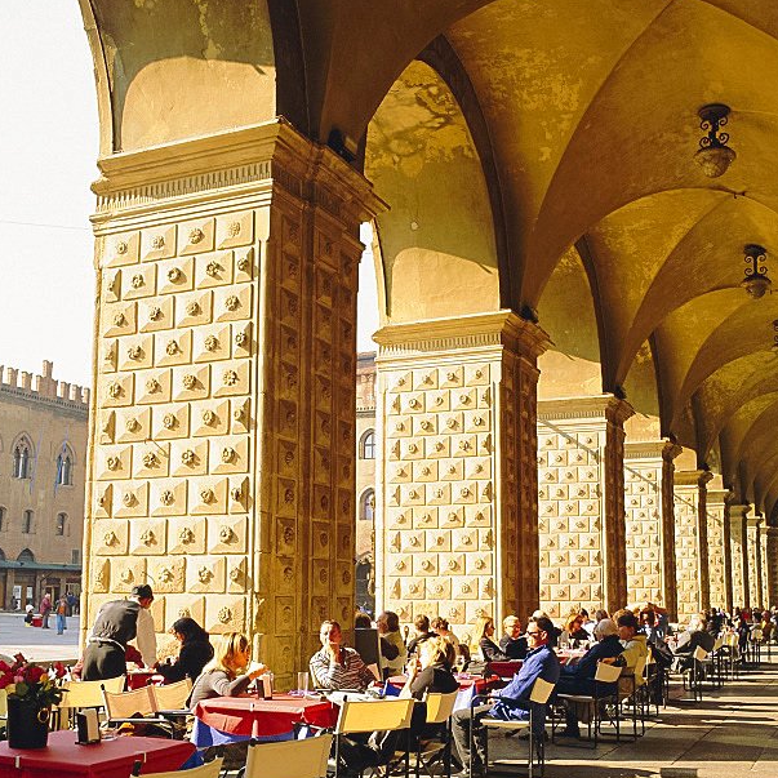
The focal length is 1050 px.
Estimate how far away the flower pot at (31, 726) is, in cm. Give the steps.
Edges: (27, 699), (27, 750)
True span ~ 19.9 cm
Apparent span = 750 - 699 = 51 px
Depth = focal length * true span / apparent span = 1050 * 19.9 / 51 = 409.7 cm
